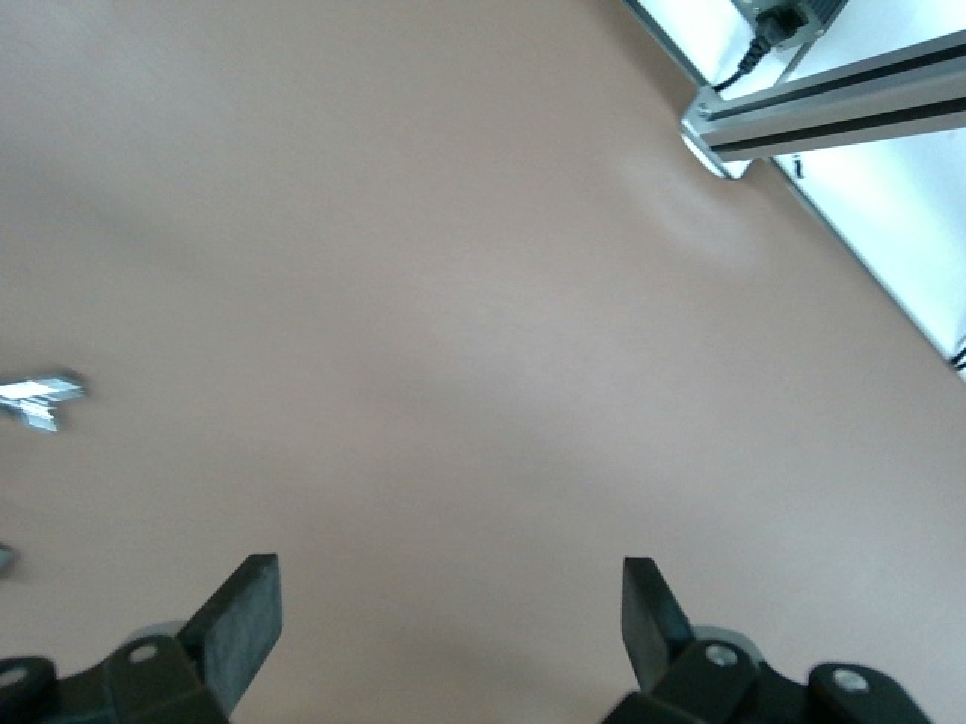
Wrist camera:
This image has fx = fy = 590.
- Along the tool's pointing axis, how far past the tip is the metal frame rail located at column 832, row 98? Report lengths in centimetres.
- about 23.4 cm
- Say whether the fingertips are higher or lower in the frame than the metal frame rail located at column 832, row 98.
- lower
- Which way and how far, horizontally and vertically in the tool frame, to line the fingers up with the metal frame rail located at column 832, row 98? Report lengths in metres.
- 0.234 m to the right, then 0.219 m up
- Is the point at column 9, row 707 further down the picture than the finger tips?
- yes
